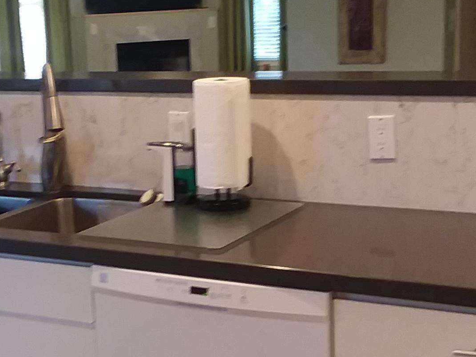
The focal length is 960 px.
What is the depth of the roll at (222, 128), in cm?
263.7
